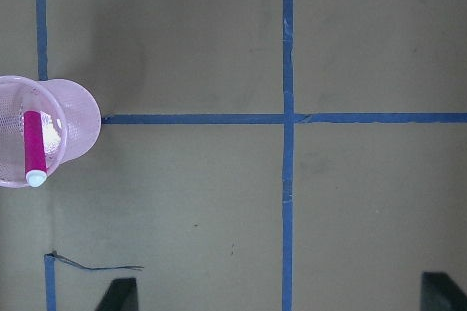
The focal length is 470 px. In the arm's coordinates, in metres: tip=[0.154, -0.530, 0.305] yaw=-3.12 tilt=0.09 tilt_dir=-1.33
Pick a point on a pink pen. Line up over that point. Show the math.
Pink pen: pixel (34, 143)
Where the gripper would land: (261, 167)
Offset right in the picture ≈ -0.189 m
Offset up in the picture ≈ 0.034 m
Picture right, in the arm's axes = (cos(yaw), sin(yaw)) = (cos(-3.12), sin(-3.12)) = (-1.000, -0.022)
Picture up, in the arm's axes = (-sin(yaw), cos(yaw)) = (0.022, -1.000)
Move = offset right × picture right + offset up × picture up = -0.189 × (-1.000, -0.022) + 0.034 × (0.022, -1.000) = (0.190, -0.030) m
New position = tip + move = (0.154, -0.530) + (0.190, -0.030) = (0.344, -0.560) m
Distance to move = √(0.190² + (-0.030)²) = 0.192 m
Lined up before the move (within 0.02 m)? 0.192 ≥ 0.02, so no
